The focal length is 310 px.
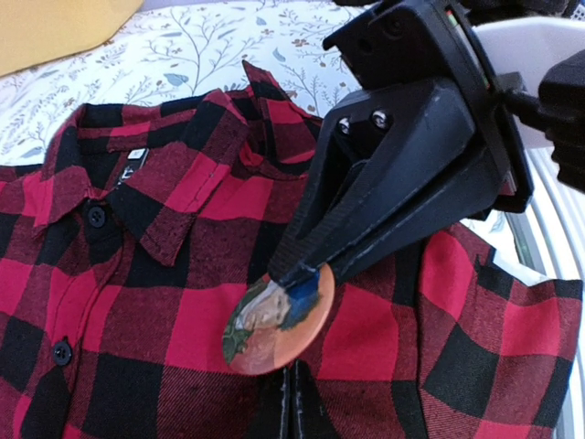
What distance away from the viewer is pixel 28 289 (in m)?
0.138

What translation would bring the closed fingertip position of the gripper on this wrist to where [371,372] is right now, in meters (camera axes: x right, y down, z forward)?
(0.033, 0.012, 0.019)

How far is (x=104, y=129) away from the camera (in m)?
0.210

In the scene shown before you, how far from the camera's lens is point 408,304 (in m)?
0.136

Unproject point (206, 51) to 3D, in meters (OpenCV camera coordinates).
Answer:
(-0.087, -0.170, 0.287)

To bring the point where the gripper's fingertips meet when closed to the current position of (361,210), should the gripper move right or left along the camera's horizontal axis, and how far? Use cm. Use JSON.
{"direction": "right", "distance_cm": 2.0}

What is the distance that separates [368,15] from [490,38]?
43 millimetres

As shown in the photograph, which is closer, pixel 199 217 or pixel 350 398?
pixel 350 398

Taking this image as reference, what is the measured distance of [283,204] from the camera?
0.526 ft

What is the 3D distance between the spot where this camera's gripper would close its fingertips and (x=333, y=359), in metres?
0.026

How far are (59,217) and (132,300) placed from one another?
0.084 metres

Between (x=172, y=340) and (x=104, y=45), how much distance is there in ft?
1.263

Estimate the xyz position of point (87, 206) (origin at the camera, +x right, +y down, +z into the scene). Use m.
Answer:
(-0.119, -0.005, 0.157)

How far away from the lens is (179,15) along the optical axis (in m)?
0.350

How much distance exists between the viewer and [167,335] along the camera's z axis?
0.388 feet

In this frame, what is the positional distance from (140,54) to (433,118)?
0.334 meters

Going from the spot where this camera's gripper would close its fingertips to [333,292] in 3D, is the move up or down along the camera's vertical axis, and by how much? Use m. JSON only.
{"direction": "up", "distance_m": 0.031}

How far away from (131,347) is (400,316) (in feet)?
0.395

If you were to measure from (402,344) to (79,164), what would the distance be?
0.218m

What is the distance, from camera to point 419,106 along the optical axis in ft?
0.265

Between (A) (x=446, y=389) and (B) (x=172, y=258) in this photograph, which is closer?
(A) (x=446, y=389)

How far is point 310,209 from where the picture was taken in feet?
0.353

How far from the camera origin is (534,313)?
13.4 centimetres

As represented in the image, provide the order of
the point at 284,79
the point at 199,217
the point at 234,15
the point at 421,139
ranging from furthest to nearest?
the point at 234,15, the point at 284,79, the point at 199,217, the point at 421,139

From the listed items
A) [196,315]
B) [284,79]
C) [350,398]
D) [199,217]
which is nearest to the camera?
[350,398]

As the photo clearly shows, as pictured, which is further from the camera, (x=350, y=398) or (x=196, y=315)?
(x=196, y=315)

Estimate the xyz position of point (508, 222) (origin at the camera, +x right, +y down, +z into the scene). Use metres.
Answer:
(0.155, 0.005, 0.184)
